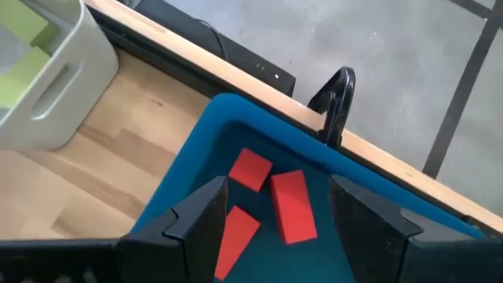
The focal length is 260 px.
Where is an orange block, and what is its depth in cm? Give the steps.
Position in the image: (250, 169)
Opposite edges: (235, 161), (265, 178)
Size in pixels = √((265 − 235)² + (178 − 161)²) = 34 px
Actual size ≈ 3.2 cm
Depth = focal length × actual size / size in pixels = 260 × 3.2 / 34 = 24.5 cm
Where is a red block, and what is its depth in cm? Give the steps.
Position in the image: (294, 212)
Opposite edges: (285, 173), (300, 240)
Size in pixels = √((300 − 285)² + (240 − 173)²) = 69 px
Actual size ≈ 6.0 cm
Depth = focal length × actual size / size in pixels = 260 × 6.0 / 69 = 22.6 cm
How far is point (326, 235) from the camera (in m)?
0.259
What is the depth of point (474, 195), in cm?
118.0
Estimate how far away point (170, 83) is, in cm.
27.3
